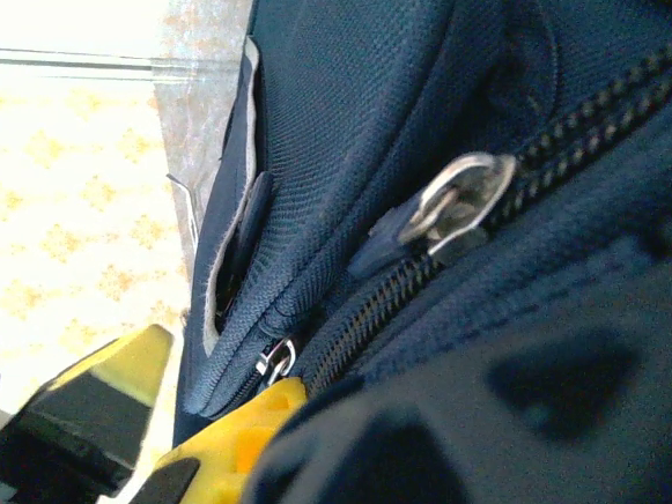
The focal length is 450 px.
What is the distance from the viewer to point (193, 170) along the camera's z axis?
1.877ft

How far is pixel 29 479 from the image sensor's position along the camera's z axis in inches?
8.21

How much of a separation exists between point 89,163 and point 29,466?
0.587 metres

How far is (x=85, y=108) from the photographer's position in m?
0.692

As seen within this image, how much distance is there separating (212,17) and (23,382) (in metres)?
0.559

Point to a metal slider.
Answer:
[457,201]

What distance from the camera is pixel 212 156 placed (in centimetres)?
50.4

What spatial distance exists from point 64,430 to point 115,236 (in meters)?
0.541

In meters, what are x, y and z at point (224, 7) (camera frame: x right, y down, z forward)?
(-0.102, -0.225, 0.408)

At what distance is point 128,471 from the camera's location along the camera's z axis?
23.2cm

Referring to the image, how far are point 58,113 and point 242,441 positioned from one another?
76.3cm

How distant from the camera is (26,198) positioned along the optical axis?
0.650 m

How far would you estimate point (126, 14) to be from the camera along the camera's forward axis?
58.1 centimetres

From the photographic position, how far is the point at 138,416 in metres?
0.233

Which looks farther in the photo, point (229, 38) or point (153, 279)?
point (153, 279)

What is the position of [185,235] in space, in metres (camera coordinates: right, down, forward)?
(-0.219, -0.025, 0.660)

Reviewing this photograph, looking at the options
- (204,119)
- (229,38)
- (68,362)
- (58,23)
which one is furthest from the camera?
(68,362)

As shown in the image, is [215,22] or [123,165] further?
[123,165]

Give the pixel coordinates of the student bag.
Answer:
(347, 149)
